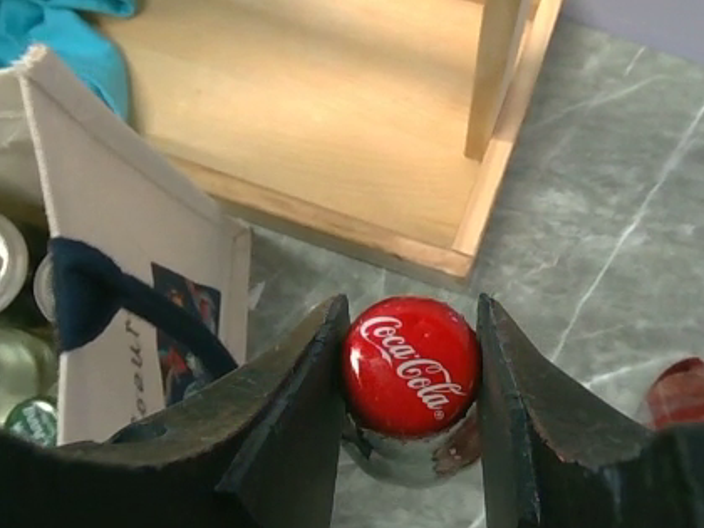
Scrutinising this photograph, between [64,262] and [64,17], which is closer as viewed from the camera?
[64,262]

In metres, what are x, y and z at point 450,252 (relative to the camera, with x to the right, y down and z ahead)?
(0.062, -0.007, 0.414)

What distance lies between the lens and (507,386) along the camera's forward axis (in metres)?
0.09

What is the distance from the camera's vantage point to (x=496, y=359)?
110 millimetres

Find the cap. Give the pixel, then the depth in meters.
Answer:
[411,366], 0.102 meters

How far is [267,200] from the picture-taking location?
43.4 cm

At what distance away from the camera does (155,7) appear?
20.70 inches

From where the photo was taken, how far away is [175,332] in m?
0.27

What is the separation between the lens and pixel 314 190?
481 mm

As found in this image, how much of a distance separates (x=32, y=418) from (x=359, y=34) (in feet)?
1.13

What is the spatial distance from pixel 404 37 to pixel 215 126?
0.518 feet

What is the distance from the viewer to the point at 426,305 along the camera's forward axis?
127mm

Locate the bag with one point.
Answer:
(106,252)

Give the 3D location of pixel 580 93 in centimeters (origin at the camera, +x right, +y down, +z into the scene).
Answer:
(17.4, -13.1, 48.1)

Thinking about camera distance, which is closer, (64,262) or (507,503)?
(507,503)

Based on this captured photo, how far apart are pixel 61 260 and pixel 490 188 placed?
27.4 cm

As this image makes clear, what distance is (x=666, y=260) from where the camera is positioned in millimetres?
449

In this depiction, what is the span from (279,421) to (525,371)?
38 millimetres

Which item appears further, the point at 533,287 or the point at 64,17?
the point at 64,17
